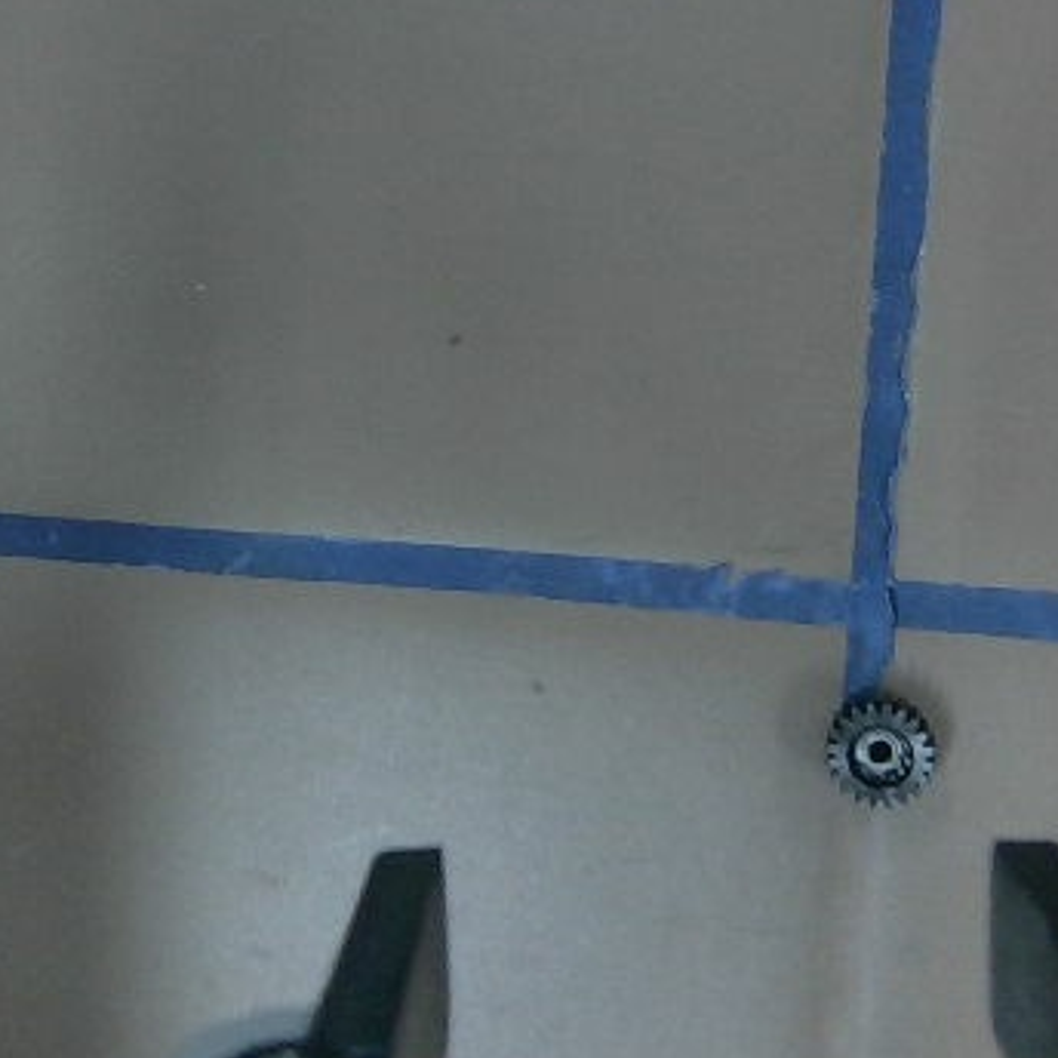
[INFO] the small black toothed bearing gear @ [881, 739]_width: 2.2 cm
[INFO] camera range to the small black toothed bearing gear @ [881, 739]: 29.2 cm
